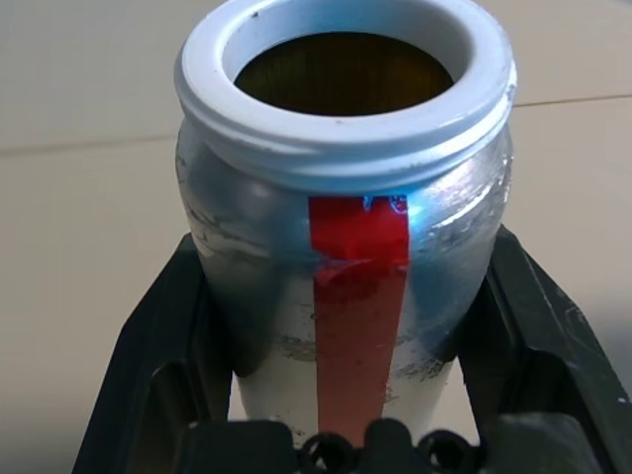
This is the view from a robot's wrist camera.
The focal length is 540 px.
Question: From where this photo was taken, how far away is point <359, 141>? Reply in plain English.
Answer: 5.9 centimeters.

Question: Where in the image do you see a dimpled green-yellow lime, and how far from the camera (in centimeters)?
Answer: I can't see the dimpled green-yellow lime here.

